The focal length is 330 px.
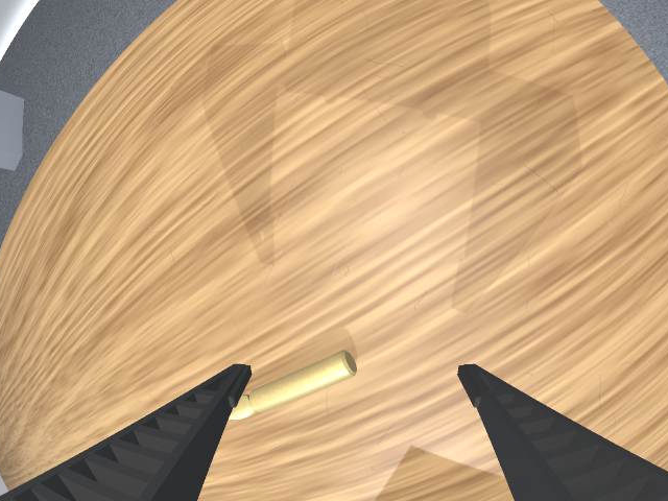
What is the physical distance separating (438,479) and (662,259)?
0.147 meters

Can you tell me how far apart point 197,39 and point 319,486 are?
0.265m

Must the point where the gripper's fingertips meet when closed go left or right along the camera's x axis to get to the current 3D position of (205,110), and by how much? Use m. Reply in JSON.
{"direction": "left", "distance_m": 0.078}

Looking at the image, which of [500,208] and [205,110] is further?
[205,110]

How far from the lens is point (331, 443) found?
5.39 inches

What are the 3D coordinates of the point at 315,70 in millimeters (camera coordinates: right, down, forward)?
(-10, -86, 143)

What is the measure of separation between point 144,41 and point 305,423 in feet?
0.885

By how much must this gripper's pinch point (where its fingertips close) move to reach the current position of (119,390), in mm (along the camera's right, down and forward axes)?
(-155, 52, 73)

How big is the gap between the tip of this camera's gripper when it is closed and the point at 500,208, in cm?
8.5

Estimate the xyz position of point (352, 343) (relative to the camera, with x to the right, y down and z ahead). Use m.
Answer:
(0.007, 0.039, 0.135)

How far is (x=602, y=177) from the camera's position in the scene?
0.347 ft

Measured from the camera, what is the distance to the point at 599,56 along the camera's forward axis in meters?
0.103

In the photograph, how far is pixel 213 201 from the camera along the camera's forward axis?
0.156 meters

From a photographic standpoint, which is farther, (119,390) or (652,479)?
(119,390)

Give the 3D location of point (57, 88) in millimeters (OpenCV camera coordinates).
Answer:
(-1656, -937, 1304)

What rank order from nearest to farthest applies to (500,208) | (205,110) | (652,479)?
(652,479) < (500,208) < (205,110)

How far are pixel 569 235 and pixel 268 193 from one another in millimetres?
132

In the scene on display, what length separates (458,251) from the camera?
4.88 inches

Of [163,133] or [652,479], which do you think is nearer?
[652,479]

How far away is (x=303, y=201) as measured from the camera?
0.142 meters

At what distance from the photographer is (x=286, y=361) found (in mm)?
143

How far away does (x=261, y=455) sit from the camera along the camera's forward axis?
147 mm

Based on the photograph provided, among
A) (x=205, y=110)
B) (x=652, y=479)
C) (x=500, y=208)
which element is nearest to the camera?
(x=652, y=479)

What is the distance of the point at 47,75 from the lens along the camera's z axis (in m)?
1.387

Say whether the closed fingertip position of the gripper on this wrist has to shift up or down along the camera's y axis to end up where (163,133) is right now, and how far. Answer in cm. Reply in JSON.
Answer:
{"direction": "up", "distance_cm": 11.0}

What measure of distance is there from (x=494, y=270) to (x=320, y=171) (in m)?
0.084

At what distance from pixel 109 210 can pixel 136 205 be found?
3.0 centimetres
